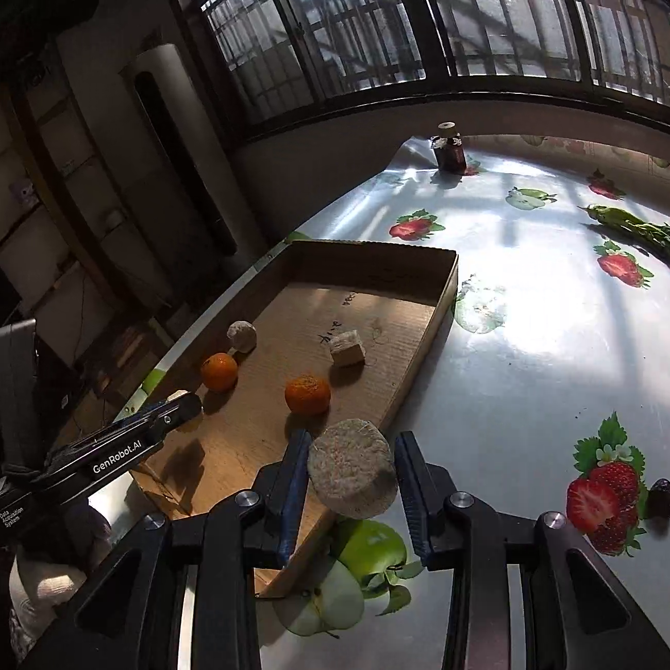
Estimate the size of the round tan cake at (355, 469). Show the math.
Real size ~ 2.9 cm
Opposite edges: (314, 487), (393, 453)
Size in pixels = sqrt((393 - 314)**2 + (487 - 453)**2) = 86 px
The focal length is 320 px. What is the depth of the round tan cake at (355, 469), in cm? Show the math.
Distance = focal length * real size / size in pixels = 320 * 2.9 / 86 = 10.8 cm
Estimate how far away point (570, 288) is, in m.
0.242
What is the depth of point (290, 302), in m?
0.338
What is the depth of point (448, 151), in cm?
47.5
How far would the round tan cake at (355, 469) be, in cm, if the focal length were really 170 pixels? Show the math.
Distance = focal length * real size / size in pixels = 170 * 2.9 / 86 = 5.7 cm
